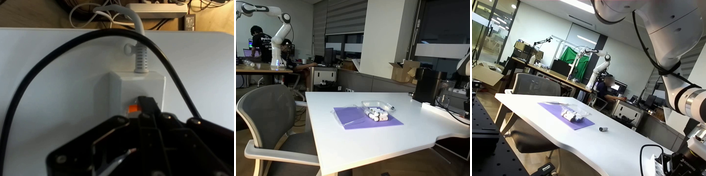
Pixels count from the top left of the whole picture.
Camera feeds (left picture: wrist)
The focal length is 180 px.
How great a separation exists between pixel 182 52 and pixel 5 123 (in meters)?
0.207

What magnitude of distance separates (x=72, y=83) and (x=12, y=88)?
0.189 feet

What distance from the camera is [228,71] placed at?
0.235m

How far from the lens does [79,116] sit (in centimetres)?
20.0

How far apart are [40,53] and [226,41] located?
21.6 centimetres

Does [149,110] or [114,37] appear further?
[114,37]

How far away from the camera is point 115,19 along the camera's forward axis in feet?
2.841

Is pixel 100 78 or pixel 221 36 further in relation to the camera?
pixel 221 36

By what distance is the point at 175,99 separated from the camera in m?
0.225

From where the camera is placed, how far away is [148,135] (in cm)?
9.8

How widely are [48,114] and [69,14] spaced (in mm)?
736

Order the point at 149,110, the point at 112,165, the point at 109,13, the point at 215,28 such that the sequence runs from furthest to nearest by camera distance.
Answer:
the point at 215,28, the point at 109,13, the point at 149,110, the point at 112,165

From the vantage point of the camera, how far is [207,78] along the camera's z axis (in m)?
0.230

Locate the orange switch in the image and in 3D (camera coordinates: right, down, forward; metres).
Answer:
(133,108), at (0.016, 0.020, 0.171)

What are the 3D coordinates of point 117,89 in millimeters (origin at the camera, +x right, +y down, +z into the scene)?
(0, 2, 166)

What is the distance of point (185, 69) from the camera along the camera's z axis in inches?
8.60

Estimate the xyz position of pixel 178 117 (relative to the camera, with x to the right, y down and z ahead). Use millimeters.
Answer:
(79, 39, 234)

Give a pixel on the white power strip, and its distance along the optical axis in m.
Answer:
[140,84], 0.165 m

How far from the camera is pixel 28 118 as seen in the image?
0.187 metres

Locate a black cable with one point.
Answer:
(113, 32)
